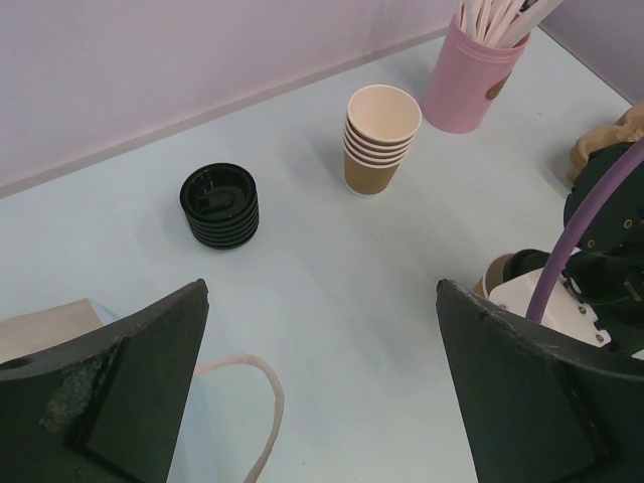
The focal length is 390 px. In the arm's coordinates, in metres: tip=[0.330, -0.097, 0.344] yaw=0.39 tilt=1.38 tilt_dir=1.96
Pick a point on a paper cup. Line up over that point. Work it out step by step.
Paper cup: at (383, 113)
Spot straight below the gripper: (310, 400)
Gap right in the picture ~ 0.087 m
Gap up in the picture ~ 0.335 m
Picture right, in the arm's axes = (cos(yaw), sin(yaw)) = (cos(0.39), sin(0.39)) = (0.925, 0.380)
Picture up, in the arm's axes = (-sin(yaw), cos(yaw)) = (-0.380, 0.925)
Move = gap right * picture right + gap up * picture up = 0.087 * (0.925, 0.380) + 0.335 * (-0.380, 0.925) = (-0.047, 0.343) m
Target = tip + move = (0.330, -0.097) + (-0.047, 0.343) = (0.283, 0.246) m
Length of the move = sqrt((-0.047)**2 + 0.343**2) = 0.346 m
Already lined up (within 0.02 m)? 0.346 >= 0.02, so no
